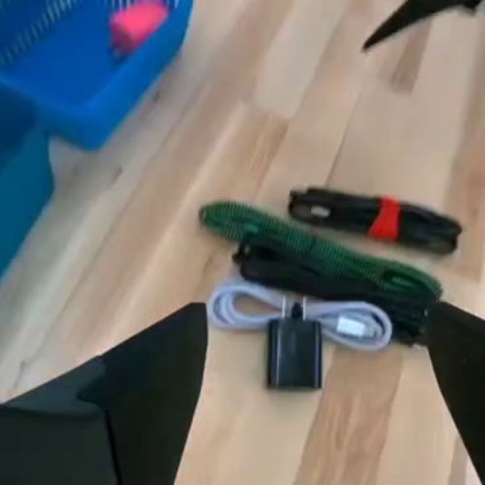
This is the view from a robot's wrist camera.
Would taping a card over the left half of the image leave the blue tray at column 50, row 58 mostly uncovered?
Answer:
no
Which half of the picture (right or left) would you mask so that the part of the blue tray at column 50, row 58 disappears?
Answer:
left
